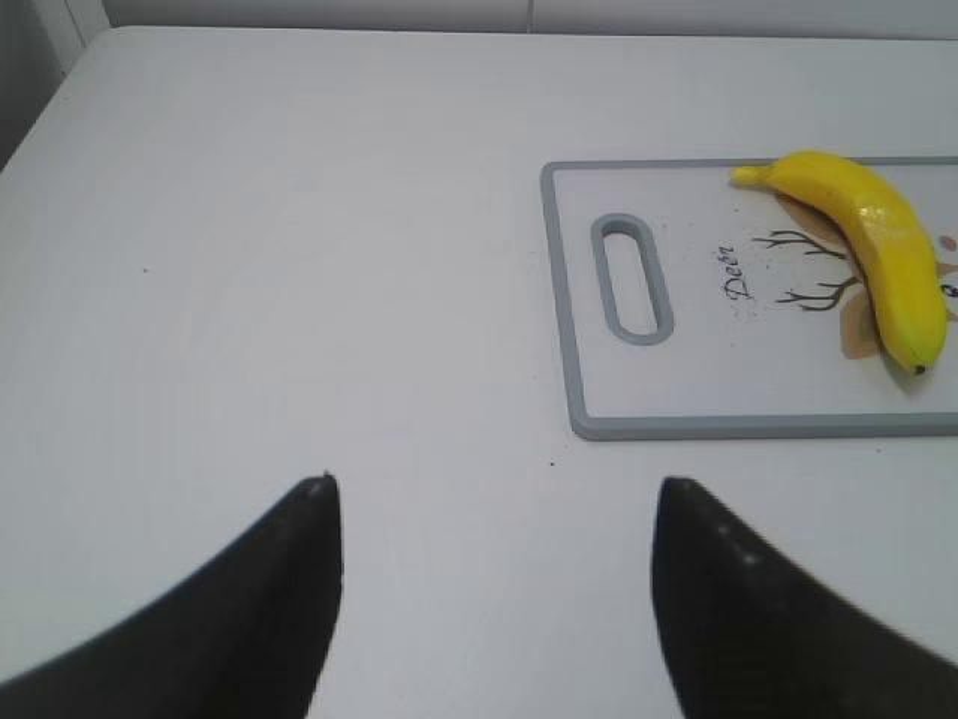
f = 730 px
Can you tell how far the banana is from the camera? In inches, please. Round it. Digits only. 18
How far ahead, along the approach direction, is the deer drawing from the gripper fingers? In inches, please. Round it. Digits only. 15
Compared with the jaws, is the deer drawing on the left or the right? right
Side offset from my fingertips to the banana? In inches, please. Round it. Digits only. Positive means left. -9
